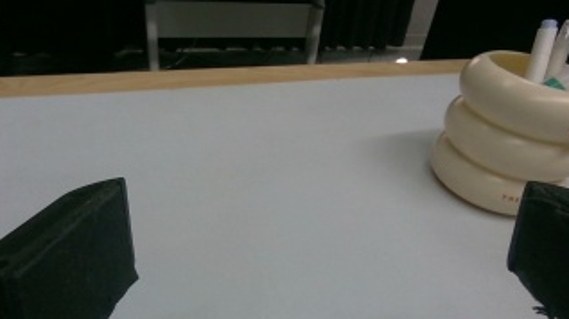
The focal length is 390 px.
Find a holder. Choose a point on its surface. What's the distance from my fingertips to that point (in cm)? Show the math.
Where the fingertips would meet: at (316, 206), depth ≈ 11.4 cm
Holder: at (525, 129), depth ≈ 25.2 cm
Ahead = object depth − fingertip depth = 25.2 − 11.4 = 13.8 cm
Right of the fingertips ≈ 14.8 cm
Down from the fingertips ≈ -4.0 cm
Straight-line distance = √(ahead² + right² + down²) = √(13.8² + 14.8² + (-4.0)²) = 20.6 cm
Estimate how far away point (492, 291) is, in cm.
23.4
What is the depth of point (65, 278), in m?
0.066
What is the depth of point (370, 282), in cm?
22.9
